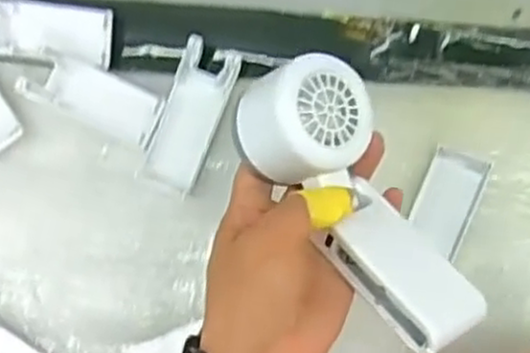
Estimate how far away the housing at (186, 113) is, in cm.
52.6
